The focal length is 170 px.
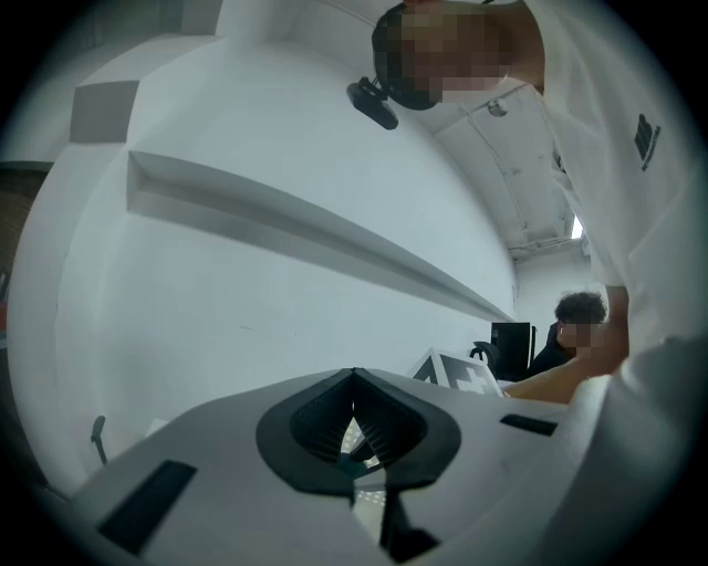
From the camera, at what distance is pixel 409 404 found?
6.2cm

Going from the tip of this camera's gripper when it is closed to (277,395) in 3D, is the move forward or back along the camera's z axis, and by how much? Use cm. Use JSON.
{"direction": "back", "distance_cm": 4.5}

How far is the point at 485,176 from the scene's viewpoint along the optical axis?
1854 millimetres

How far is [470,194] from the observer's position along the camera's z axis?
1.787 metres

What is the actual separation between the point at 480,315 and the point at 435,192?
1.527 meters

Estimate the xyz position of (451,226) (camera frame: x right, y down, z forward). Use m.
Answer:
(0.737, -0.428, 1.148)

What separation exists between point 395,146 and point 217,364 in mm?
1453

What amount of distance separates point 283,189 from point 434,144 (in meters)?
1.873

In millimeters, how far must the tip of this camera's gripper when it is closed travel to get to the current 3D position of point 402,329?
840

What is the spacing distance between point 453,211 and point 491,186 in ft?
5.775

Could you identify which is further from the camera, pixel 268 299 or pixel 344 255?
pixel 344 255

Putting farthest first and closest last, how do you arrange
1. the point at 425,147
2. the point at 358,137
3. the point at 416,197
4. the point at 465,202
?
the point at 465,202 → the point at 425,147 → the point at 416,197 → the point at 358,137

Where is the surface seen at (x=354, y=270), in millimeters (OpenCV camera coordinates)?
(-6, -52, 759)

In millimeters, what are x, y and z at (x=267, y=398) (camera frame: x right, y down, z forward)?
(-40, 53, 61)

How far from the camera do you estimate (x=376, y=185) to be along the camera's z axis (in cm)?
72.7

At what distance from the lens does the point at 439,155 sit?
1.410 metres

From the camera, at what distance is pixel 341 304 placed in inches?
27.42

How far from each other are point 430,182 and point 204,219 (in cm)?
137.5

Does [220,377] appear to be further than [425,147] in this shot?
No

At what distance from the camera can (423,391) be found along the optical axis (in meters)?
0.070

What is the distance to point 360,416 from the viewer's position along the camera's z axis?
3.62 inches

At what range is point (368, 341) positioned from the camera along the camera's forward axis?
751 millimetres

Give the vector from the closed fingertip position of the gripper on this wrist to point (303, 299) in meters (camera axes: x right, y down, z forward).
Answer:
(-0.203, 0.012, 0.500)

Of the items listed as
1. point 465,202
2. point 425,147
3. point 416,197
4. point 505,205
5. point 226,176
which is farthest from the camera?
point 505,205

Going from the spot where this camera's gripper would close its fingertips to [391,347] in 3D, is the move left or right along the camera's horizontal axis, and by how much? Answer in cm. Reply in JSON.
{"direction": "right", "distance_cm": 17.5}

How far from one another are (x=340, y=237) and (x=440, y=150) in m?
1.830

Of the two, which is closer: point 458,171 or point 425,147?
point 425,147
